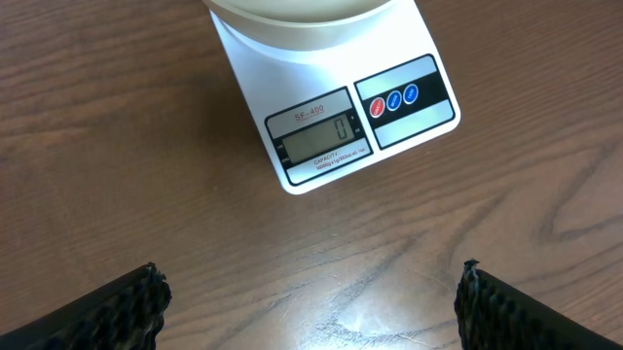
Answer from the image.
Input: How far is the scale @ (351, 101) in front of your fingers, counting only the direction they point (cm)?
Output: 16.7 centimeters
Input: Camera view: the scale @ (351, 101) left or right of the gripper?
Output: right
